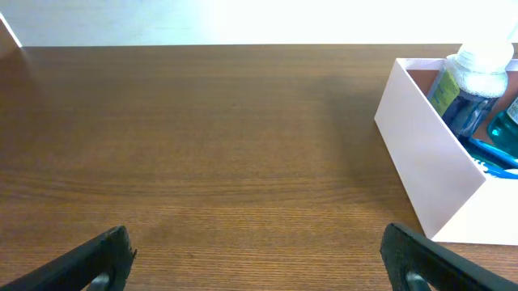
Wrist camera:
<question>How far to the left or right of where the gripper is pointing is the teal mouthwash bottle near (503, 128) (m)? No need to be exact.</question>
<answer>right by 0.31</answer>
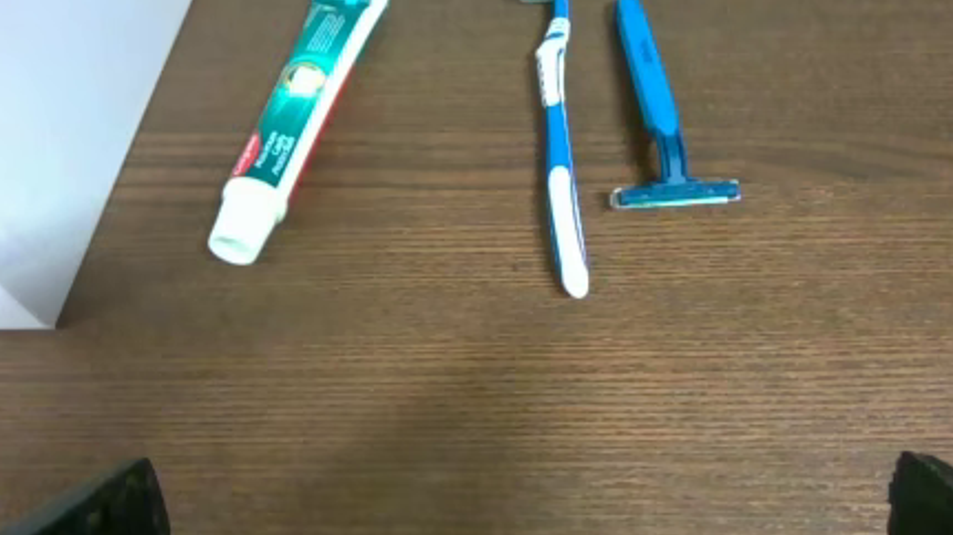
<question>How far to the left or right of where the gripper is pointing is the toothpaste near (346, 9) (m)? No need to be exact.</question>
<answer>left by 0.07</answer>
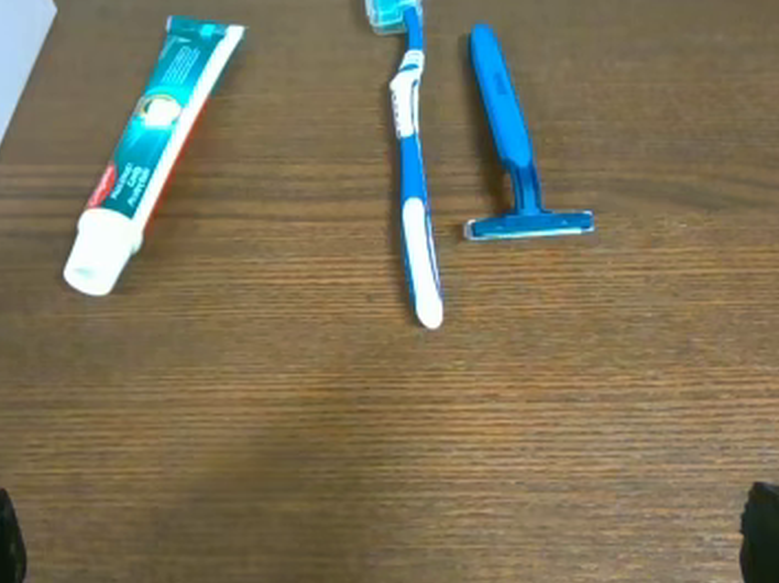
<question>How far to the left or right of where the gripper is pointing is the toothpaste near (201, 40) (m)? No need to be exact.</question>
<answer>left by 0.07</answer>
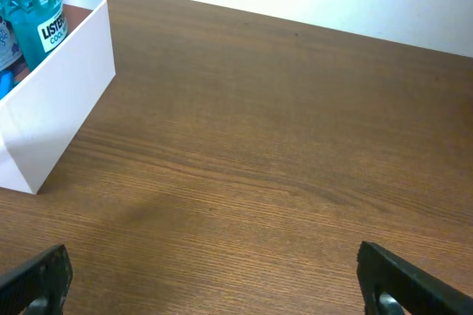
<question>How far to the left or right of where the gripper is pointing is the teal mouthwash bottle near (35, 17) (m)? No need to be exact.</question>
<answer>left by 0.14</answer>
